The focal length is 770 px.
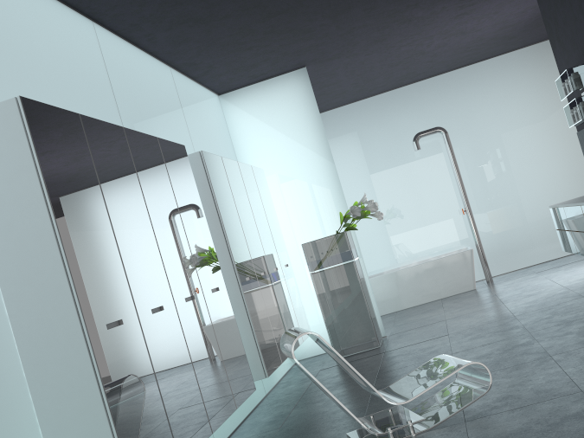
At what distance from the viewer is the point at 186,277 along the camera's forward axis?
18.8 ft

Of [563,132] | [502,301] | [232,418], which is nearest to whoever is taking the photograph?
[232,418]

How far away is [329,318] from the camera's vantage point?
374 inches

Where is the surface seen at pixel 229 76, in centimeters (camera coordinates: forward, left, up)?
(977, 79, 180)

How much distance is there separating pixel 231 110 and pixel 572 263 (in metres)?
5.95

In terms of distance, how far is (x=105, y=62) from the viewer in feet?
21.7

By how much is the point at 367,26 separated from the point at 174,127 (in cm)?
282

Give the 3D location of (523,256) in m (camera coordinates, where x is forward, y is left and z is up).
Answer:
(13.54, -4.13, -0.67)

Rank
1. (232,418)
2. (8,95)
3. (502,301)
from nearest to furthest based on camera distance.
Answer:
(8,95)
(232,418)
(502,301)

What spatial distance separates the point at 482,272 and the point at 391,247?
5.55 feet

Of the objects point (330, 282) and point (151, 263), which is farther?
point (330, 282)

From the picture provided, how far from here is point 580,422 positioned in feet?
14.0

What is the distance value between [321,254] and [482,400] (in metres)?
4.29

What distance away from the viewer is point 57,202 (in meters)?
4.09

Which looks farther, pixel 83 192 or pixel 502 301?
pixel 502 301

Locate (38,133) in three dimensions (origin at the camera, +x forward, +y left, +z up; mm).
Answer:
(4120, 1338, 450)

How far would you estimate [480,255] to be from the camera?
42.5 ft

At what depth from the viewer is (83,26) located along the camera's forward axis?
6.38 metres

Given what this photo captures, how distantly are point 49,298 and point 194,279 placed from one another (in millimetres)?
1950

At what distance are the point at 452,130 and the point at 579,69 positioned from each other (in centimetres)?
557

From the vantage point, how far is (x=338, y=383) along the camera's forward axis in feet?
25.7

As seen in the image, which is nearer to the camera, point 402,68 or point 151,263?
point 151,263

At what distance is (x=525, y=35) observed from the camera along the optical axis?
12.5 meters
